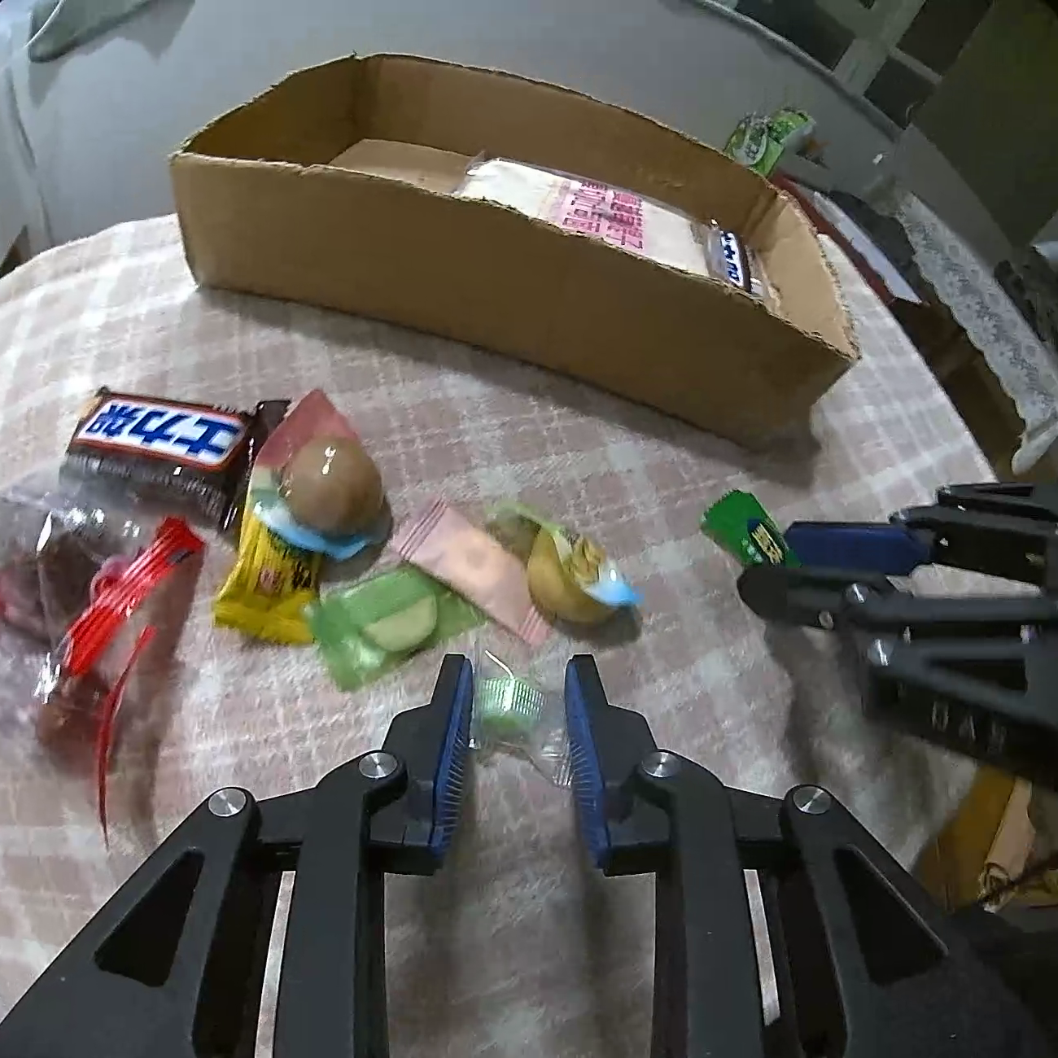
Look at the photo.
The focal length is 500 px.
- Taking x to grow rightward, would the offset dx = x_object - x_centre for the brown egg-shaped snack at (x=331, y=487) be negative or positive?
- negative
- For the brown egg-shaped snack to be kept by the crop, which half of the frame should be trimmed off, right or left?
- right
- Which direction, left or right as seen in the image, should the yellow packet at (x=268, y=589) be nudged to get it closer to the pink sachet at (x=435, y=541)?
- right
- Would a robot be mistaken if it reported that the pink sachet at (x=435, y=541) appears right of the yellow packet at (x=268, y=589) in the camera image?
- no
